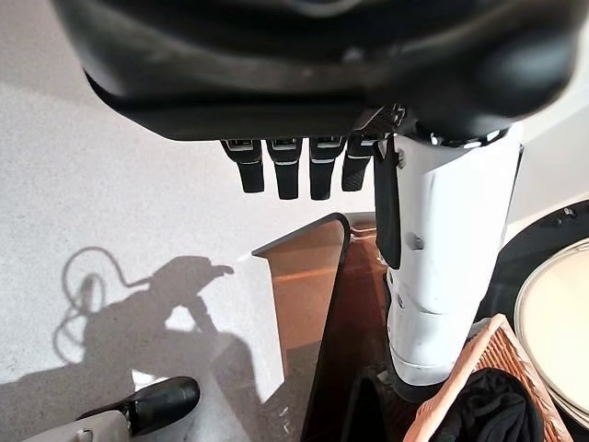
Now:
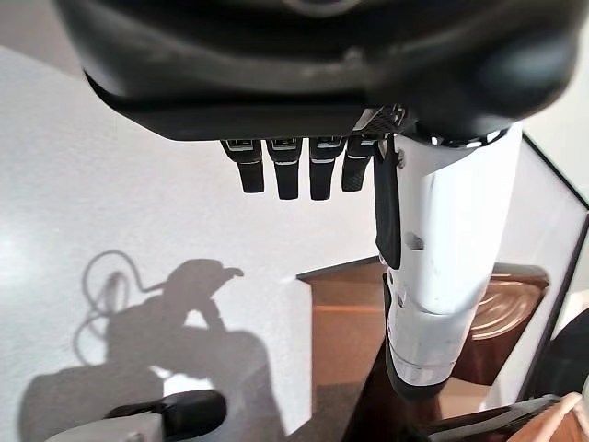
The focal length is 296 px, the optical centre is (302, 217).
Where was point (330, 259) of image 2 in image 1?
[284, 230]
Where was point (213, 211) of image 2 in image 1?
[153, 200]
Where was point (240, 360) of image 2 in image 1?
[206, 343]
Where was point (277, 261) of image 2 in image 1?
[230, 240]
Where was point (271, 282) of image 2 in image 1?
[226, 262]
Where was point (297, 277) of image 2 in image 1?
[253, 253]
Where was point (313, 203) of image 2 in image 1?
hidden
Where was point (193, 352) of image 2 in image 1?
[155, 345]
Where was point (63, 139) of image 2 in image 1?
out of view
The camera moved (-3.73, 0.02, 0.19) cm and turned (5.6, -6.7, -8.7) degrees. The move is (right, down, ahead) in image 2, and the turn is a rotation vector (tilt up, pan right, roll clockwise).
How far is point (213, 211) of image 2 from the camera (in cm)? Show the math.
Same point in image 1: (153, 200)
Lens distortion: small
Corrected for the turn = (153, 200) rotated by (-5.6, 6.7, 8.7) degrees = (196, 210)
Parallax in x = 196 - 213 = -17 px
Pixels from centre = 196 - 302 = -106 px
Depth = (focal length * move right - pixels from centre * move ahead) / parallax = (296 * (-3.73) - (-106) * 0.19) / (-17) = (-1104.08 - (-20.14)) / (-17) = -1083.94 / (-17) = 63.8 cm
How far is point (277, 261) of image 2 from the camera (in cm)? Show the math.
Same point in image 1: (230, 240)
Lens distortion: small
Corrected for the turn = (230, 240) rotated by (-5.6, 6.7, 8.7) degrees = (260, 260)
Parallax in x = 260 - 277 = -17 px
Pixels from centre = 260 - 302 = -42 px
Depth = (focal length * move right - pixels from centre * move ahead) / parallax = (296 * (-3.73) - (-42) * 0.19) / (-17) = (-1104.08 - (-7.98)) / (-17) = -1096.1 / (-17) = 64.5 cm
